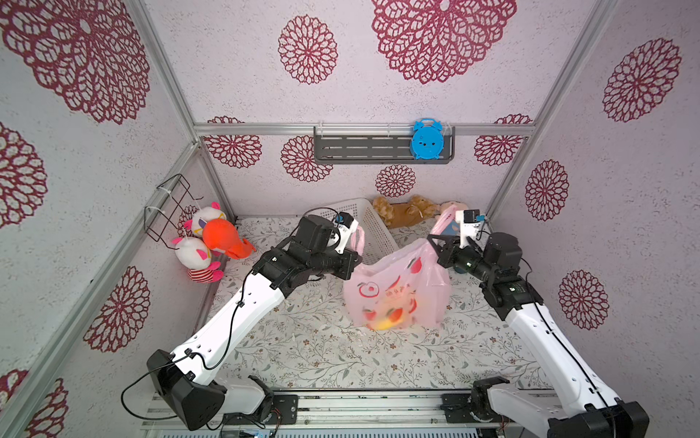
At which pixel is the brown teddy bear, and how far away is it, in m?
(419, 208), 1.136 m
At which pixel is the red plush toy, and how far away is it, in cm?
(224, 236), 88.8 cm
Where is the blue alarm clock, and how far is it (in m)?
(427, 143), 0.916 m
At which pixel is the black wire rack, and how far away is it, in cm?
(159, 221), 76.9 cm
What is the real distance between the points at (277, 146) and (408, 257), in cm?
64.6
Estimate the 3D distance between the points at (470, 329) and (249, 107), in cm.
104.4
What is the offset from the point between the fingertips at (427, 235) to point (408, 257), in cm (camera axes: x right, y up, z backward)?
-5.1, -6.0, -0.8
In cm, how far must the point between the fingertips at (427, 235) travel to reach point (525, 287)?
25.9
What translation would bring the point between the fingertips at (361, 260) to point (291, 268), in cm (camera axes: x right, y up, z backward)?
-13.2, 0.1, 22.9
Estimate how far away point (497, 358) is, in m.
0.845
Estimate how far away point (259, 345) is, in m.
0.875
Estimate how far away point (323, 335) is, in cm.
89.8
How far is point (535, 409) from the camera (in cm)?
51.7
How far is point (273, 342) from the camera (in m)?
0.880
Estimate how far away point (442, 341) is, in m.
0.883
